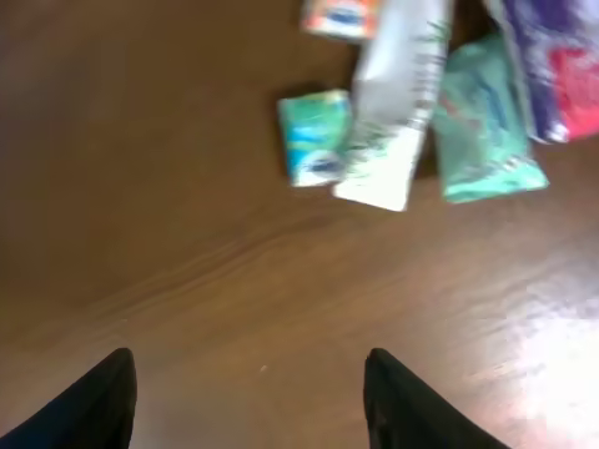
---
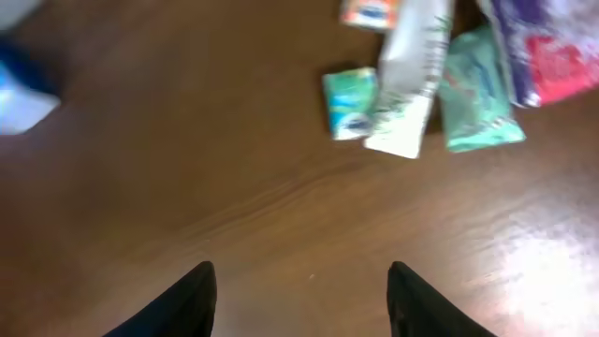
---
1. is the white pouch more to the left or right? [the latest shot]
right
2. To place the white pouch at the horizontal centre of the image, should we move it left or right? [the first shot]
left
